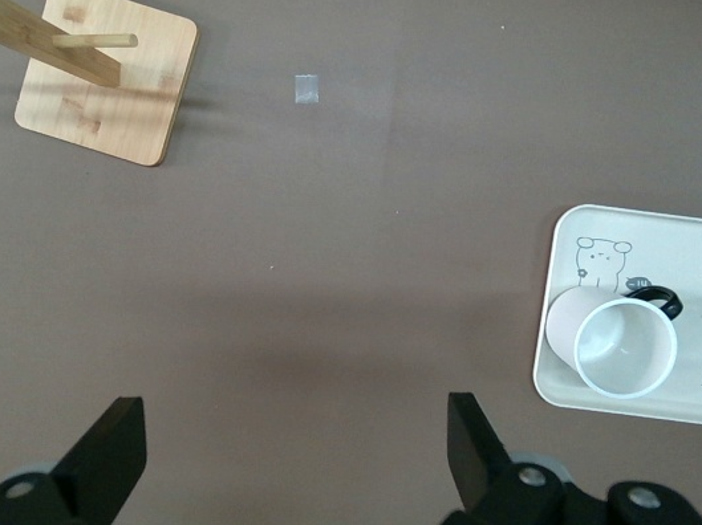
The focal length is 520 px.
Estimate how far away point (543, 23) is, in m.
0.539
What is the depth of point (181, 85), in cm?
53.7
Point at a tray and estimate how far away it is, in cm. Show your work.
Pixel: (694, 256)
Edge pixels: (640, 415), (665, 215)
Size in the image = √((665 − 640)² + (415 − 215)²) = 202 px
Real size ≈ 21.9 cm
Distance from the camera = focal length × real size / size in the image = 520 × 21.9 / 202 = 56.4 cm
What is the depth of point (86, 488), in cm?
11.6
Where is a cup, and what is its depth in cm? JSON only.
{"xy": [615, 338], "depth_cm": 55.3}
